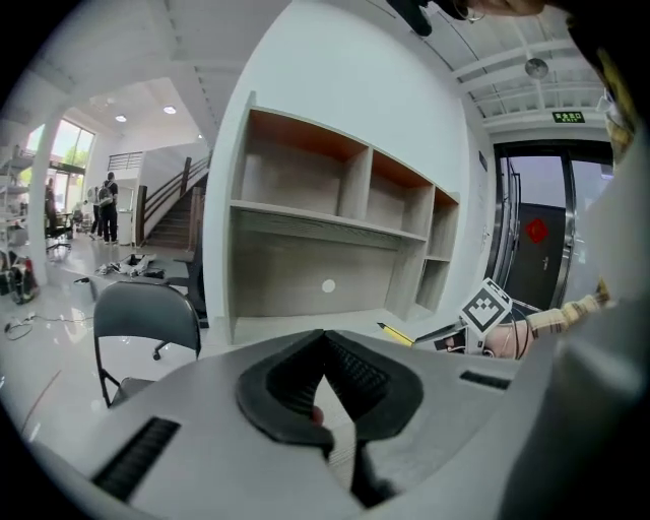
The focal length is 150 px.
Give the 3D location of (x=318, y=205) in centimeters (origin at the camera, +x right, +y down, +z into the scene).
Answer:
(-1.8, -16.2, 46.0)

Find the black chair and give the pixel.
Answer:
(142, 317)

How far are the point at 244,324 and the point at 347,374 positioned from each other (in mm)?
440

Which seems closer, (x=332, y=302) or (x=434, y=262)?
(x=332, y=302)

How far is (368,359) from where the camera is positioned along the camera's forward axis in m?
0.067

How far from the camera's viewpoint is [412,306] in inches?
28.21

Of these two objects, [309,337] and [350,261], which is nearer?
[309,337]

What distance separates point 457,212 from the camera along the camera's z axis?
568mm

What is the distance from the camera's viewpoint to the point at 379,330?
19.37 inches

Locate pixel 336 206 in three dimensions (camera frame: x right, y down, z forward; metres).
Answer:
(0.041, -0.166, 0.483)

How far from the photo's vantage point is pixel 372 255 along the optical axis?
22.70 inches

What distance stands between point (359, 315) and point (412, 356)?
55.9cm

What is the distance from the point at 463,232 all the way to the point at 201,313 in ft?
6.234

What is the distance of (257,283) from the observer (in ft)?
1.447

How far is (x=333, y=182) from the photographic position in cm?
46.1

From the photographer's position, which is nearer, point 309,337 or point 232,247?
point 309,337

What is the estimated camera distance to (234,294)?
0.374 m

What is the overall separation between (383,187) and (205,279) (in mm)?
676
